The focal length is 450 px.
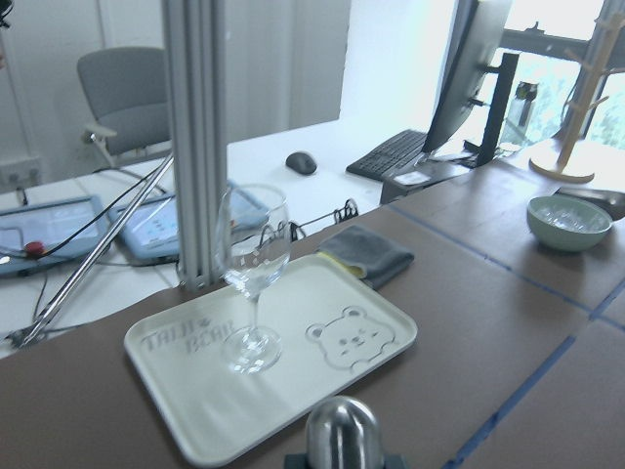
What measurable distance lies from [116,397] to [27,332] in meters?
0.310

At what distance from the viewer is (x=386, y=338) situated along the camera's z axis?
557 millimetres

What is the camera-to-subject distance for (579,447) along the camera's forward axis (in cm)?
44.6

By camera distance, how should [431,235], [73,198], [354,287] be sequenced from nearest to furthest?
1. [354,287]
2. [431,235]
3. [73,198]

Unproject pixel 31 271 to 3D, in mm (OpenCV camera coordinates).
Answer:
(-515, 62, 830)

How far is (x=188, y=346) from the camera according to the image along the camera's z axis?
1.743ft

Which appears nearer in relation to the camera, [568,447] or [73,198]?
[568,447]

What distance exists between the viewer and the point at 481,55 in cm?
105.8

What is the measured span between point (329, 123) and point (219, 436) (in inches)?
49.21

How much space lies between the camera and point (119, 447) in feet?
1.382

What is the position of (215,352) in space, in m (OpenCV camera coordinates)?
(-0.113, 0.133, 0.526)

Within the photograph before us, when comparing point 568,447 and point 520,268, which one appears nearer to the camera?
point 568,447

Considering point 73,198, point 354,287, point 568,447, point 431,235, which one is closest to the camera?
point 568,447

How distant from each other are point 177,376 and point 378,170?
83.6 cm

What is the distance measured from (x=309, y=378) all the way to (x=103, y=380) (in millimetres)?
220

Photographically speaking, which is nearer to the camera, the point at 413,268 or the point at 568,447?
the point at 568,447

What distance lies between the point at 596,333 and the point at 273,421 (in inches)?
17.07

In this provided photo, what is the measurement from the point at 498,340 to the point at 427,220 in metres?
0.305

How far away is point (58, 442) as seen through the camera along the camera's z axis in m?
0.422

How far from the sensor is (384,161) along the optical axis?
1.244 m

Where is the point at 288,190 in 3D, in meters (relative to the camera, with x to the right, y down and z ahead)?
(-0.060, -0.115, 1.106)

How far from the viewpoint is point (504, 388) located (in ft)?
1.651

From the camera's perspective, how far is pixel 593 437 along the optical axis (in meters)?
0.456
